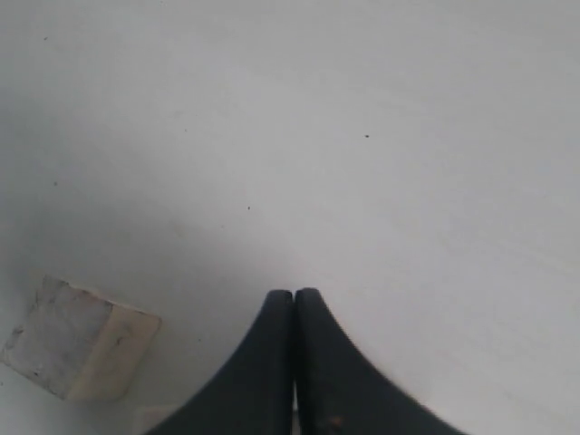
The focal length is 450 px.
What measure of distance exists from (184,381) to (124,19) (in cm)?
23.3

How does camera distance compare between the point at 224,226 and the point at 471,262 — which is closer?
the point at 471,262

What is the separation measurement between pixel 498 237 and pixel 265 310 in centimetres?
13.0

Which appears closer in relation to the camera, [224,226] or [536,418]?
[536,418]

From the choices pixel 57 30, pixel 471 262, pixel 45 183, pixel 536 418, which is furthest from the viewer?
pixel 57 30

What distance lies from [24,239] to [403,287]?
20.5 centimetres

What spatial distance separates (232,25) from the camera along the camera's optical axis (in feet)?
0.900

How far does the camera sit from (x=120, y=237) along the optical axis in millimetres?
236

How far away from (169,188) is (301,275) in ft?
0.289

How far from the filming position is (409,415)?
2.54 inches

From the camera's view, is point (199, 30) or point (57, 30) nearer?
point (199, 30)

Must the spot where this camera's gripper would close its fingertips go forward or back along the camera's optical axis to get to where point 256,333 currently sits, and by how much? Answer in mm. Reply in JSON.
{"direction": "back", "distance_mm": 27}

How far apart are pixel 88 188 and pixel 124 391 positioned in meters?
0.113

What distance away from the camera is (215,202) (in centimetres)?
23.0

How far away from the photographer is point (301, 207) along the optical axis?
0.218 meters

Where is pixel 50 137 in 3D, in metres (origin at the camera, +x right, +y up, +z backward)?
(-0.146, 0.039, -0.276)

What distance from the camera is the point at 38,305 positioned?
0.609 feet

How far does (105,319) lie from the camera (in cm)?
17.6

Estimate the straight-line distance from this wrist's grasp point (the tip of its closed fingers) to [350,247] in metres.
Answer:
0.090

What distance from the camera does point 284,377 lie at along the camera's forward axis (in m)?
0.078

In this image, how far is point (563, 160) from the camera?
19.8cm

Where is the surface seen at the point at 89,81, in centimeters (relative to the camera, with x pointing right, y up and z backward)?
(-12.6, 7.6, -28.6)

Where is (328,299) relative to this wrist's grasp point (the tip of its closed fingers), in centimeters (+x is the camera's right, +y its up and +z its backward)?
(1.6, -1.0, -7.8)

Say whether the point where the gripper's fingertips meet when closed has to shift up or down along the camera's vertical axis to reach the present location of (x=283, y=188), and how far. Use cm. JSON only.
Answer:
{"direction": "up", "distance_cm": 4.0}

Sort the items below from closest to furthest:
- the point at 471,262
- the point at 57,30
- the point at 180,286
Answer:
the point at 471,262
the point at 180,286
the point at 57,30

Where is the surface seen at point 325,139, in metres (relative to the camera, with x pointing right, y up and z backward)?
(0.019, 0.032, -0.229)

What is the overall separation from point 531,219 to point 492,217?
0.015 metres
